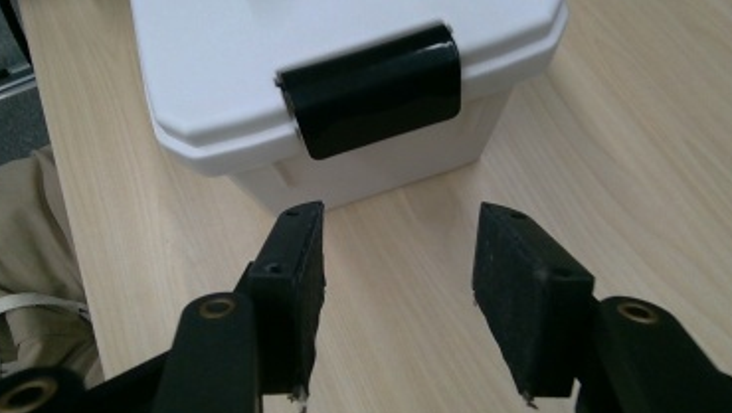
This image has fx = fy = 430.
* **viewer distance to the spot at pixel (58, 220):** 15 inches.
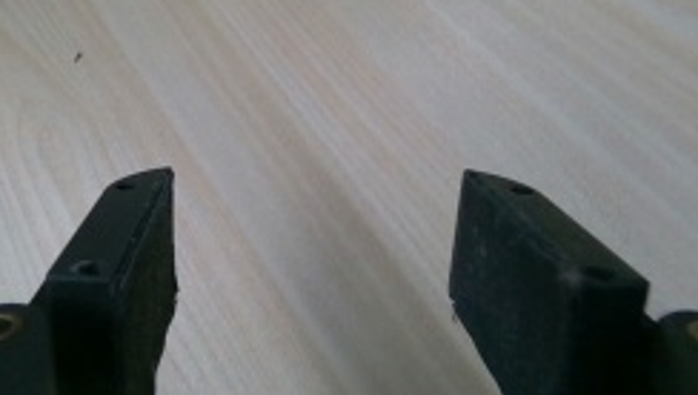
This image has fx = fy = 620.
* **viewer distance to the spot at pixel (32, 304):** 3 inches.
